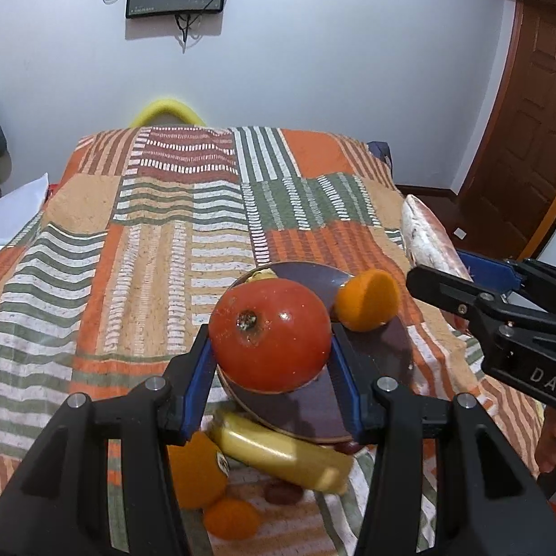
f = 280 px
To grasp the red tomato, what opening width is needed? Use mm. Format: JSON
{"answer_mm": 45}

What's the distance from my viewpoint to the red tomato? Use mm. Format: JSON
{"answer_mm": 92}

Please estimate how far the dark purple plate seen at 306,412 lies from the sticker seen at 223,465. Use mm. Format: JSON
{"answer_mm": 86}

